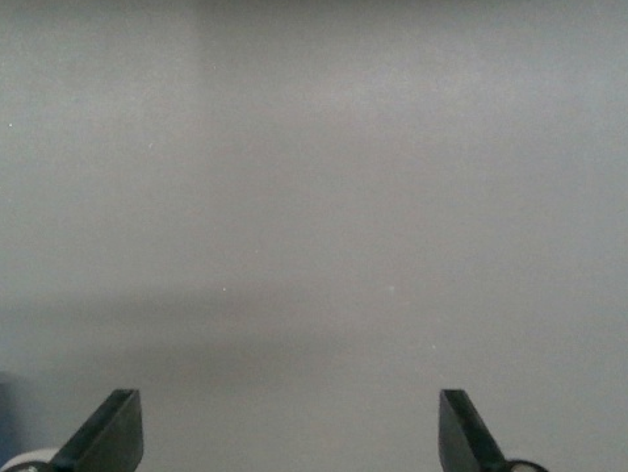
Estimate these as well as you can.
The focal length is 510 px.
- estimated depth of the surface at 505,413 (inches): 24.6
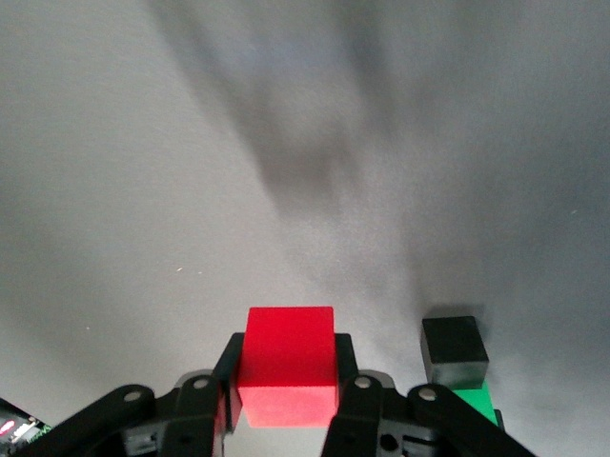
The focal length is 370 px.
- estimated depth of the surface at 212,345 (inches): 10.5
